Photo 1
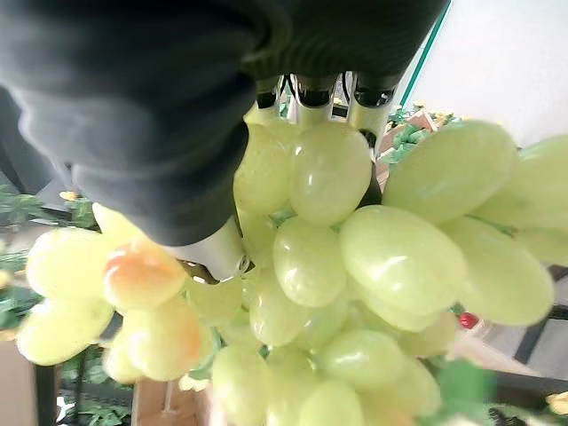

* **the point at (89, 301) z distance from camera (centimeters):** 10.9
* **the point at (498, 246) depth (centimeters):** 8.3
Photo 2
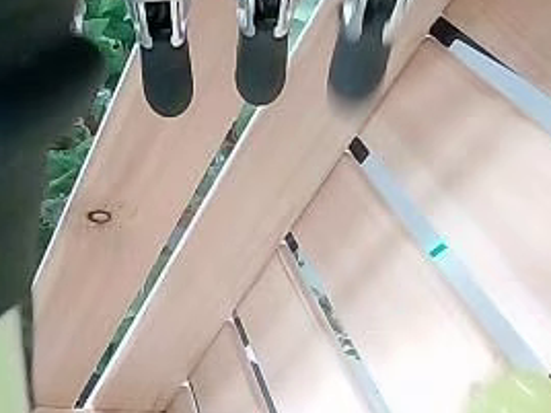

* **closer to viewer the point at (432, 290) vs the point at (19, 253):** point at (19, 253)
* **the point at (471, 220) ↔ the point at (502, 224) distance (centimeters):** 1.4
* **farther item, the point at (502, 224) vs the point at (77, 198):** point at (77, 198)
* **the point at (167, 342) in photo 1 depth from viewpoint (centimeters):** 9.9
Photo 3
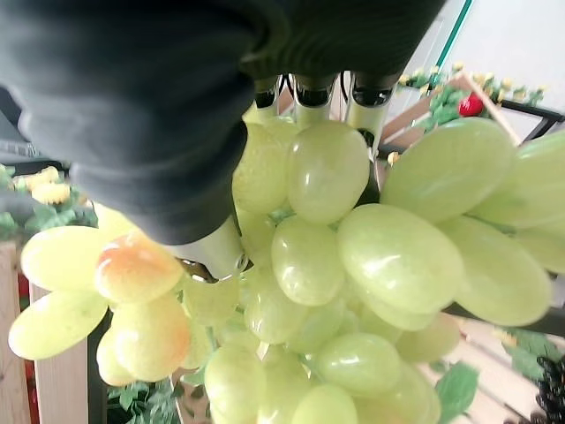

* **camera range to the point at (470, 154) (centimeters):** 7.7
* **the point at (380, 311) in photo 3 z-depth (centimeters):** 9.3
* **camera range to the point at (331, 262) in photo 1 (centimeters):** 8.8
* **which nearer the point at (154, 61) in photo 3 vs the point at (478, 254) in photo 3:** point at (154, 61) in photo 3
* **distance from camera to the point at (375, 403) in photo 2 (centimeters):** 29.3
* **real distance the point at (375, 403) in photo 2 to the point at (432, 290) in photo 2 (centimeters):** 5.6
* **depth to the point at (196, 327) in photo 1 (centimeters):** 10.8
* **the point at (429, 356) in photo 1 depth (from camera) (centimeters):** 12.3
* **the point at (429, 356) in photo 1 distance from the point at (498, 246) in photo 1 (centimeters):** 6.5
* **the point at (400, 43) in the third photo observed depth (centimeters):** 6.5
